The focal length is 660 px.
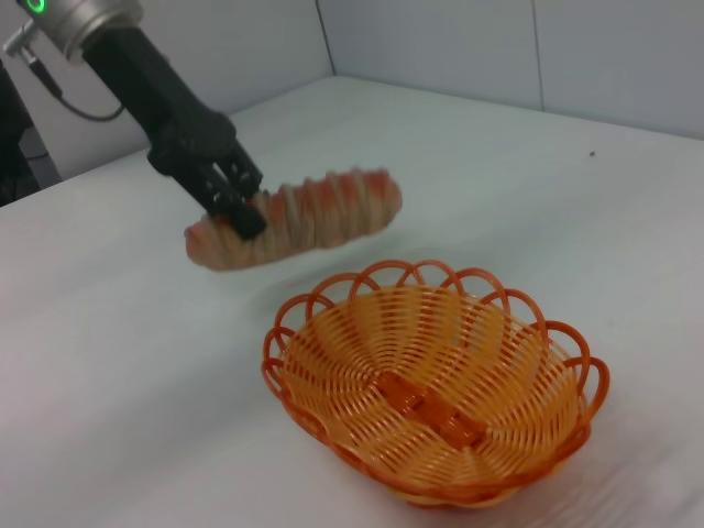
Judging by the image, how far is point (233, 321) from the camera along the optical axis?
0.454 meters

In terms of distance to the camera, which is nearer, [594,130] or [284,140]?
[594,130]

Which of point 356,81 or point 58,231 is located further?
point 356,81

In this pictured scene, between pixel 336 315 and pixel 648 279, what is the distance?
7.07 inches

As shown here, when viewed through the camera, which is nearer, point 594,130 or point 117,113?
point 594,130

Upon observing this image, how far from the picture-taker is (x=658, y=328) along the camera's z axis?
13.63 inches

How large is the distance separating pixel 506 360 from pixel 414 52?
0.549 metres

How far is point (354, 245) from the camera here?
0.506 metres

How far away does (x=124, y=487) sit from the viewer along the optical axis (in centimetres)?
34.1

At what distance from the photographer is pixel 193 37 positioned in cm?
86.5

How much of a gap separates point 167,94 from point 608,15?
1.220 ft

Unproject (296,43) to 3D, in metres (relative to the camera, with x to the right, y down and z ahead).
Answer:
(-0.088, -0.311, 0.937)

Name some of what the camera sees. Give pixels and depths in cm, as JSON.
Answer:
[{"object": "loaf", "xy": [320, 215], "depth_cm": 41.6}]

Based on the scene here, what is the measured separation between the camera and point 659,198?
459mm

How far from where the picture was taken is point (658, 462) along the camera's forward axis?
277 millimetres

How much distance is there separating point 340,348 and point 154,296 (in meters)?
0.214

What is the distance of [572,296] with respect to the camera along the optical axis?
38.7 cm

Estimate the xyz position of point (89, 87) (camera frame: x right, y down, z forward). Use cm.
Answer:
(-33.1, -21.9, 82.5)
